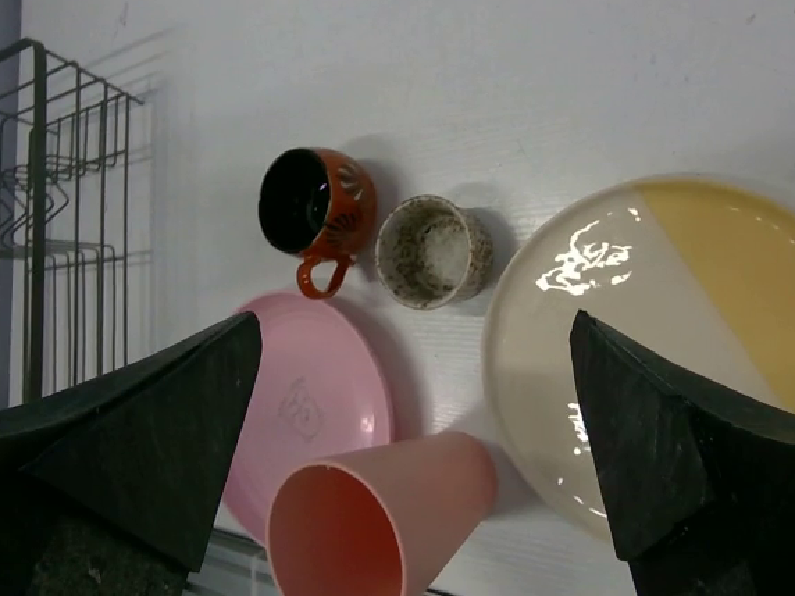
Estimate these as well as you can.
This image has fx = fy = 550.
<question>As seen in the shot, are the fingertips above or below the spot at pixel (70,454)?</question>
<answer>Above.</answer>
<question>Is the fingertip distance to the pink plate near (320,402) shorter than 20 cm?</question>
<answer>No.</answer>
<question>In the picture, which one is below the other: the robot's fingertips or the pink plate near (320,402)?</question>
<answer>The pink plate near (320,402).</answer>
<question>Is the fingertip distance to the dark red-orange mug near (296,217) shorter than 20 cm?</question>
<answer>No.</answer>
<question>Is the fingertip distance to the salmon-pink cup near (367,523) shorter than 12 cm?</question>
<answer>No.</answer>
